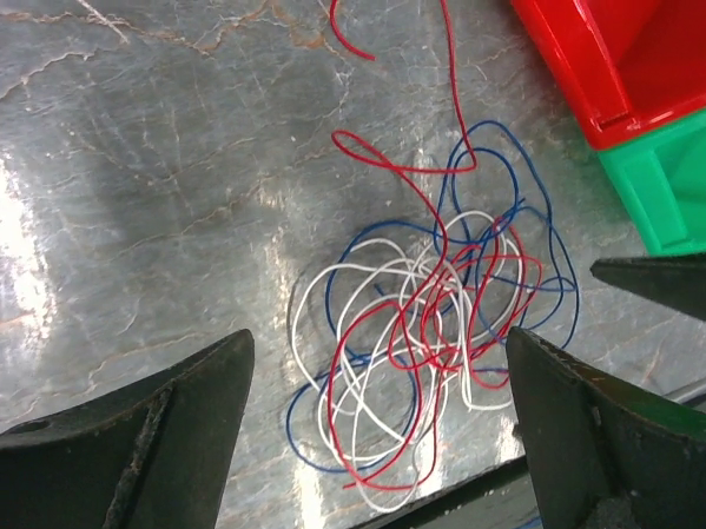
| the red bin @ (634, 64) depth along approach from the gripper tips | 21.6 centimetres. |
